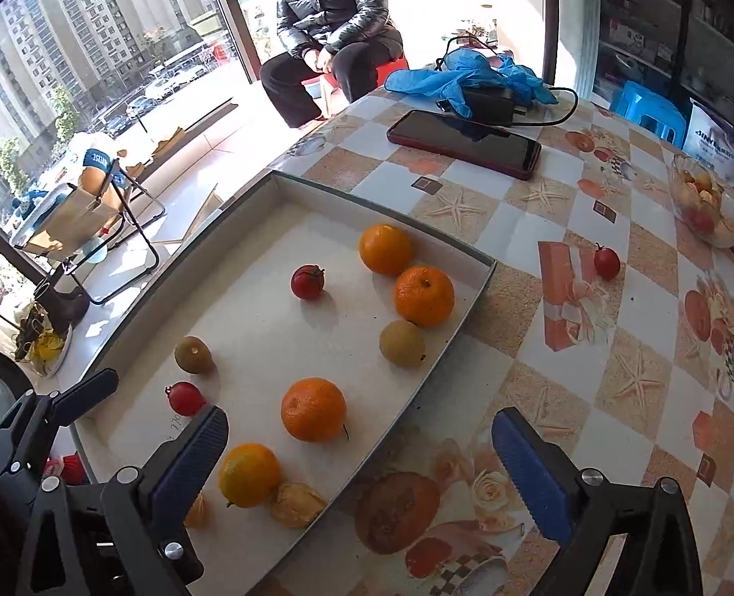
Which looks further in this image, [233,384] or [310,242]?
[310,242]

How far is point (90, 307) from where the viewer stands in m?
1.06

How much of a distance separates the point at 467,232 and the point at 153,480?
242 millimetres

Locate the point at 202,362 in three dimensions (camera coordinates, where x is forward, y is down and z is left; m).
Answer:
(0.188, 0.042, 0.109)

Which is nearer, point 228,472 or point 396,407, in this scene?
point 228,472

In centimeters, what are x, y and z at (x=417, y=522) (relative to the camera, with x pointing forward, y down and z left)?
(13.9, 12.0, -2.8)

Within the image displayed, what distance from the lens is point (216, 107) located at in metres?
1.50

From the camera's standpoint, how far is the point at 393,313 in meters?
0.20

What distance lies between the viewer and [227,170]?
1358 millimetres

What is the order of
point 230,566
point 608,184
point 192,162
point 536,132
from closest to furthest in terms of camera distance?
point 230,566 → point 608,184 → point 536,132 → point 192,162

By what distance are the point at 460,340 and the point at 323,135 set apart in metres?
0.28

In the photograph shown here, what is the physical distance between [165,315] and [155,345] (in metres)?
0.03

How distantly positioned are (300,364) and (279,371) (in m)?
0.01

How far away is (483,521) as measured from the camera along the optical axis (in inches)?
5.21

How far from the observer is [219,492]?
0.503ft

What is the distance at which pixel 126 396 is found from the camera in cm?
19.7

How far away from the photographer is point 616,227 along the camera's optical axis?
218 mm

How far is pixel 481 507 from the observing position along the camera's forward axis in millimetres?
137

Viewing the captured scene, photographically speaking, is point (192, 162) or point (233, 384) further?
point (192, 162)

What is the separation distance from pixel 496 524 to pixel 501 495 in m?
0.02

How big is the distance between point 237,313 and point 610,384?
266 millimetres

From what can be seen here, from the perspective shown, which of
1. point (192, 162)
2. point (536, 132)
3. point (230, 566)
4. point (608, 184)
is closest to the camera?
point (230, 566)

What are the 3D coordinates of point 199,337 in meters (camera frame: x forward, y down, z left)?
(0.216, 0.029, 0.126)
